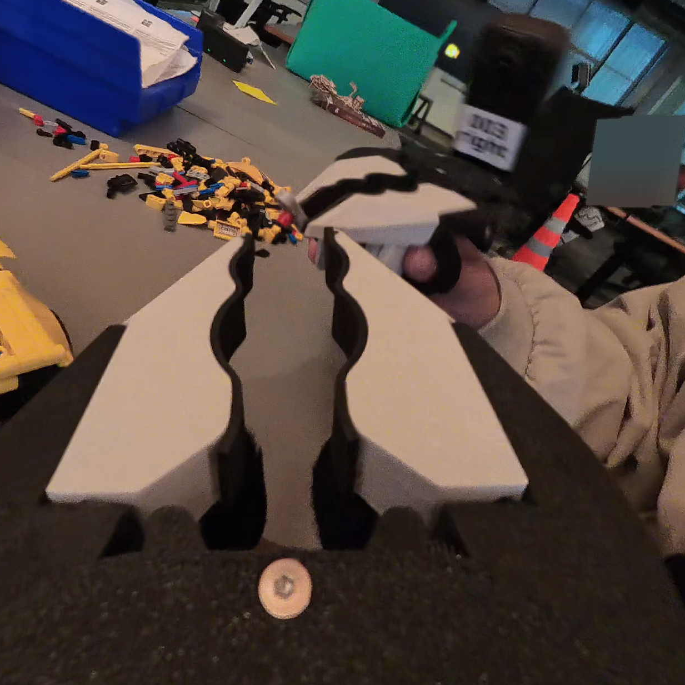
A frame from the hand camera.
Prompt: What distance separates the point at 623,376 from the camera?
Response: About 0.35 meters.

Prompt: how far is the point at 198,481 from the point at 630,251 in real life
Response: About 3.86 meters, straight-line.

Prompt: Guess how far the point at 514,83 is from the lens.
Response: Roughly 0.23 meters.

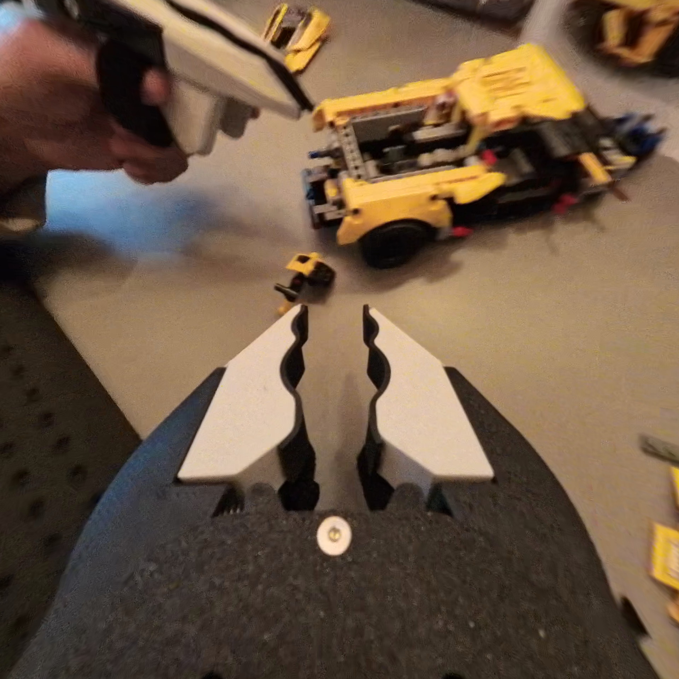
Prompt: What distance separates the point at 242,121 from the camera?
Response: About 0.19 meters.

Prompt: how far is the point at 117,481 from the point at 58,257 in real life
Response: About 0.28 meters, straight-line.

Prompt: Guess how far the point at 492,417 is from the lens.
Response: Roughly 0.08 meters.

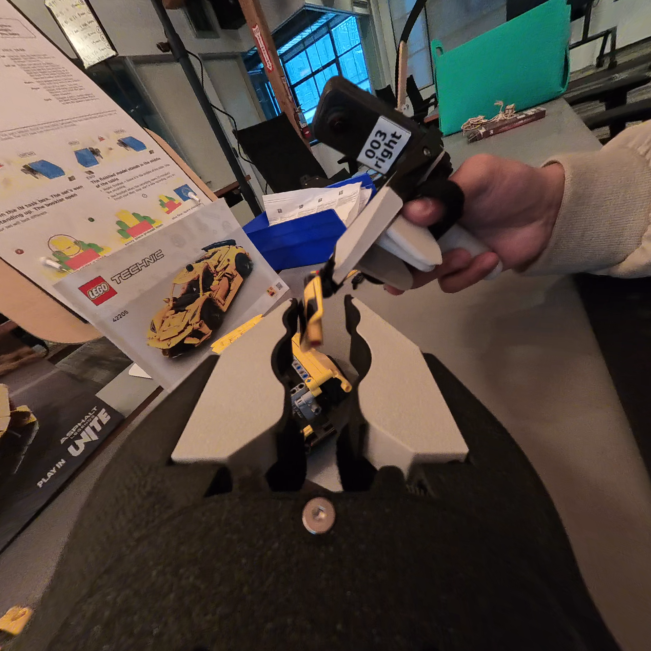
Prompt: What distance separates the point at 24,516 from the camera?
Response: About 0.29 meters.

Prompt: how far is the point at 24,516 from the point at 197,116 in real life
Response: About 5.32 meters, straight-line.

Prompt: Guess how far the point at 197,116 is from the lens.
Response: Roughly 4.11 meters.

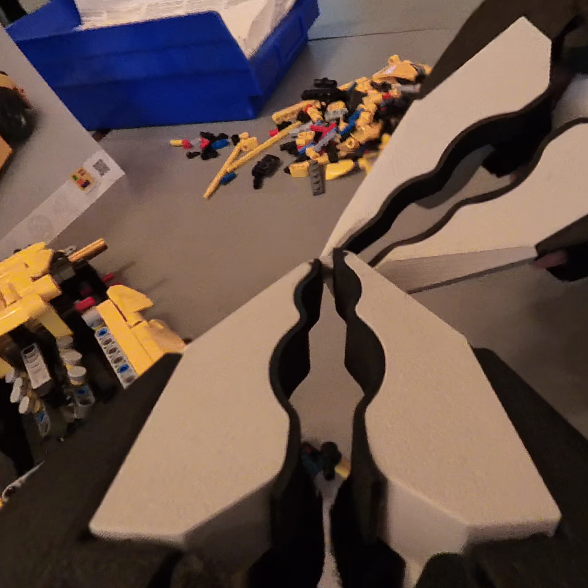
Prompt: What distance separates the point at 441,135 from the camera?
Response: About 0.15 meters.

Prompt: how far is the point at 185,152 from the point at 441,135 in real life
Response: About 0.37 meters, straight-line.

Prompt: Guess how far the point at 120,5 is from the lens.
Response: Roughly 0.61 meters.

